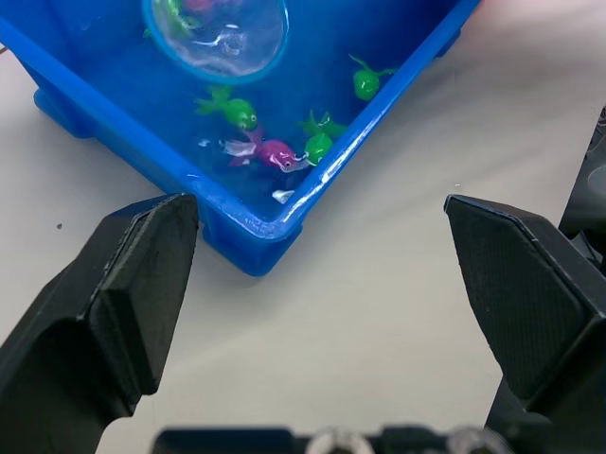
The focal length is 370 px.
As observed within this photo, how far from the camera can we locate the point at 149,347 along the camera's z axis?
6.7 centimetres

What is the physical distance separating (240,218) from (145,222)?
0.079m

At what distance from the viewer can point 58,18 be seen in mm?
198

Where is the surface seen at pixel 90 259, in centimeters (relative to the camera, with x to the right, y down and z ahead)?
(-3.5, 0.6, 6.2)

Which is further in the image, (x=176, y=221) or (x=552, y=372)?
(x=176, y=221)

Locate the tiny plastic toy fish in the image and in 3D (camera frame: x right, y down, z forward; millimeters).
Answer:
[276,152], at (-15, -43, 222)

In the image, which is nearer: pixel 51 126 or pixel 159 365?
pixel 159 365

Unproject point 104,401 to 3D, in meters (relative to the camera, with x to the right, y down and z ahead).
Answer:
(-0.033, 0.030, 0.063)

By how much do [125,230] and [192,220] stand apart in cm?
3.0

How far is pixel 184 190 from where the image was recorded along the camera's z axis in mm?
159

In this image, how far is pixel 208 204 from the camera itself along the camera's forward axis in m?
0.152

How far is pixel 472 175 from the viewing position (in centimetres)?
27.8

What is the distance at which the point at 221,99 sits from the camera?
228 mm

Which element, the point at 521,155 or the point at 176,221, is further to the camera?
the point at 521,155

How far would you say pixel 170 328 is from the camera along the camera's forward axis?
0.258ft

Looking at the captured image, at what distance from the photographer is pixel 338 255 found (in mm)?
232

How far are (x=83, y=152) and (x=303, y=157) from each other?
5.27 inches
